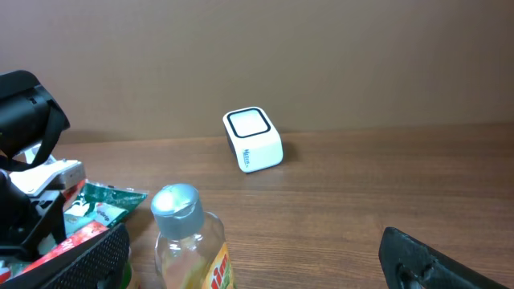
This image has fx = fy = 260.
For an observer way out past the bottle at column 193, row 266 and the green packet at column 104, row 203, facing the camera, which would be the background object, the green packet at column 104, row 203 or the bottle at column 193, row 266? The bottle.
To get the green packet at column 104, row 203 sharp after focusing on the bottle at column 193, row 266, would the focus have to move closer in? No.
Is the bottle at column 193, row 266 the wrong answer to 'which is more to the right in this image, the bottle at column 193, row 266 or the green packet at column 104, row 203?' No.
